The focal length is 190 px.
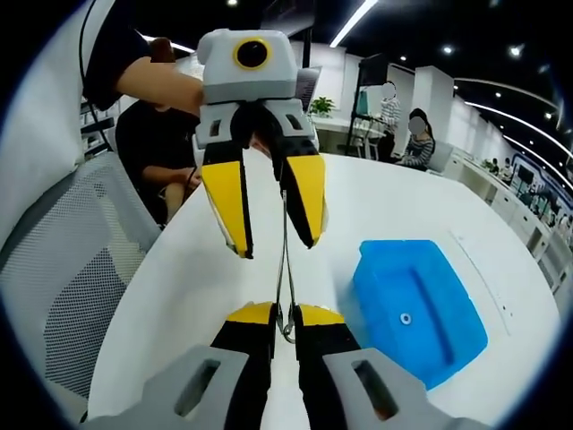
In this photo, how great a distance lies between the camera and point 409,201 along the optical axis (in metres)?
0.413

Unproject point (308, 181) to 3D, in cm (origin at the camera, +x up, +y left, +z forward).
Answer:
(1.9, -1.0, 9.6)

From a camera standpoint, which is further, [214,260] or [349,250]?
[349,250]

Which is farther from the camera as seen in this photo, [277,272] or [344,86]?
[344,86]

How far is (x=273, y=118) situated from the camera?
12.4 cm

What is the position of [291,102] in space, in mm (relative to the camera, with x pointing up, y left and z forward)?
(98, -2, 139)

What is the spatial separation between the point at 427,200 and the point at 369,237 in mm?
318

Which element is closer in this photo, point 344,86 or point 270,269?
point 270,269

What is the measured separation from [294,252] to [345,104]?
14.593 feet

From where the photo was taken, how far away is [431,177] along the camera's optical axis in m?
0.639

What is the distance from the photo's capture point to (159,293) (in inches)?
6.67

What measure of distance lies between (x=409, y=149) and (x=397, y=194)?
1.692m

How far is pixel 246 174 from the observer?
46.1 centimetres

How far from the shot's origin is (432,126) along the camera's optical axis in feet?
8.774

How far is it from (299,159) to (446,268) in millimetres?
220

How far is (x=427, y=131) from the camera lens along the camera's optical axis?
4.474 ft

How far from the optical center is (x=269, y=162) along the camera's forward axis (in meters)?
0.546
